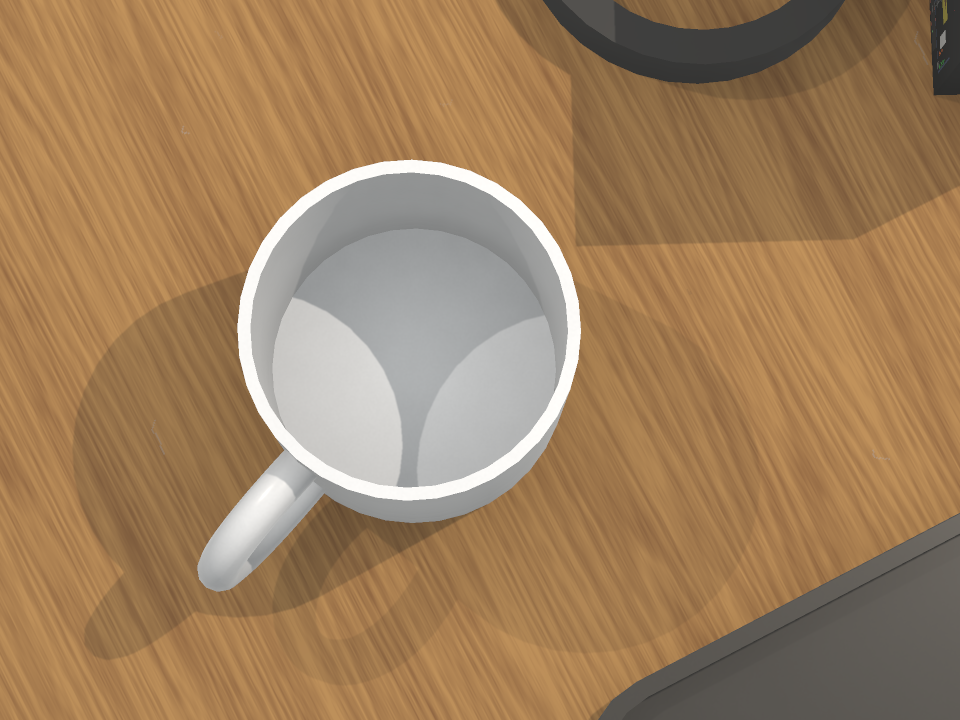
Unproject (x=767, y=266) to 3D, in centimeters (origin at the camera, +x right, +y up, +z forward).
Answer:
(7.5, 2.4, 77.0)

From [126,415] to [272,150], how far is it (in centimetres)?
7.9

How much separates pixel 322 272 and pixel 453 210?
52mm

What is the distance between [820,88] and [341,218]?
0.457ft

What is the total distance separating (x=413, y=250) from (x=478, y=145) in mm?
33

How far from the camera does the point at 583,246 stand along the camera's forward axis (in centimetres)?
77.0

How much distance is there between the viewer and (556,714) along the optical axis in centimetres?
75.6

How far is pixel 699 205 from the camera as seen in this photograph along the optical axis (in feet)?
2.530

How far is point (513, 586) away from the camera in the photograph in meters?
0.759

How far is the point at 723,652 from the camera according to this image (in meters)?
0.746

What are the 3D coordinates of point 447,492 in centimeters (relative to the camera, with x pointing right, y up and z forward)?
(-0.7, -3.0, 67.6)

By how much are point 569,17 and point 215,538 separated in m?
0.171

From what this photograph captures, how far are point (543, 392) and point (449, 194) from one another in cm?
7.7

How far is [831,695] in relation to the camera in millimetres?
754

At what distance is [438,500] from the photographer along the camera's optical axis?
684 millimetres

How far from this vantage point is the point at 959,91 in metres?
0.770

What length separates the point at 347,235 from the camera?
2.462ft

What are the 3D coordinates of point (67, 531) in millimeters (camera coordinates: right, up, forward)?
(-107, -44, 760)
